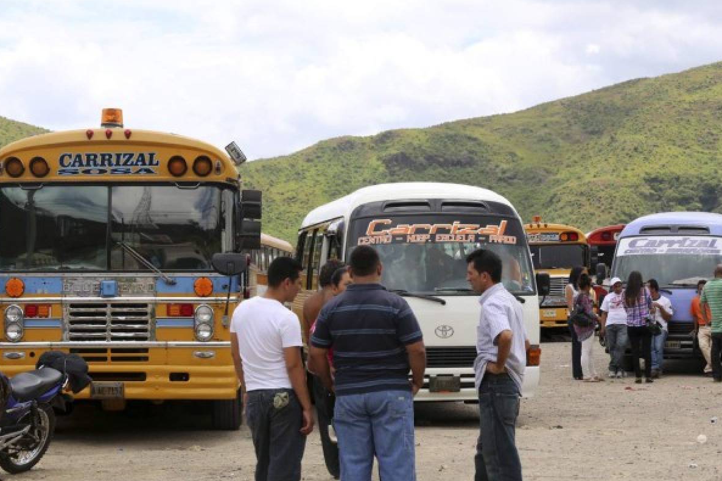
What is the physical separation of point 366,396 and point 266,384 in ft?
2.34

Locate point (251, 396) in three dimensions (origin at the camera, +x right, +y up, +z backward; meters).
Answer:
(-0.65, -0.93, -7.53)

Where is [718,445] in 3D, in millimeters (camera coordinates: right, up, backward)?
(3496, -2002, -12279)

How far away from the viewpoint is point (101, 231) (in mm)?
12658

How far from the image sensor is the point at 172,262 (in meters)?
12.6

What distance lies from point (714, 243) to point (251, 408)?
15603 mm

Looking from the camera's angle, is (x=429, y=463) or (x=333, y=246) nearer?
(x=429, y=463)

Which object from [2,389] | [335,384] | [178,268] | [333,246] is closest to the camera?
[335,384]

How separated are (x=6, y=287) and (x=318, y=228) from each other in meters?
5.68

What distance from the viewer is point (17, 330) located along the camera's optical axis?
1248cm

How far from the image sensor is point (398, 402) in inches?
279

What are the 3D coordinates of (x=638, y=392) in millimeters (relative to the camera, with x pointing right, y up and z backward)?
(4048, -2218, -18341)

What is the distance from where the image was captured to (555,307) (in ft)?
105

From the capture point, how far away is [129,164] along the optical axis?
1285 centimetres

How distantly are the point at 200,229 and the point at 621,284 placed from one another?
9.84m

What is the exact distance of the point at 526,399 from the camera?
1701 cm

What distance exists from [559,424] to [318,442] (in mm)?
3057

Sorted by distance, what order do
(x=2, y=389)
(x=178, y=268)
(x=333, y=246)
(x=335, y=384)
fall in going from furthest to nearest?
(x=333, y=246)
(x=178, y=268)
(x=2, y=389)
(x=335, y=384)

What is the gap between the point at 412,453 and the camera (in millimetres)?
7156

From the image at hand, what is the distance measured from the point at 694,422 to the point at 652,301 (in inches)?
240

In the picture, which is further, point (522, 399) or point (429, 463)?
point (522, 399)

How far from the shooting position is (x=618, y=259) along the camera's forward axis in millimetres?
22544

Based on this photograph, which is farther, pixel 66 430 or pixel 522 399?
pixel 522 399
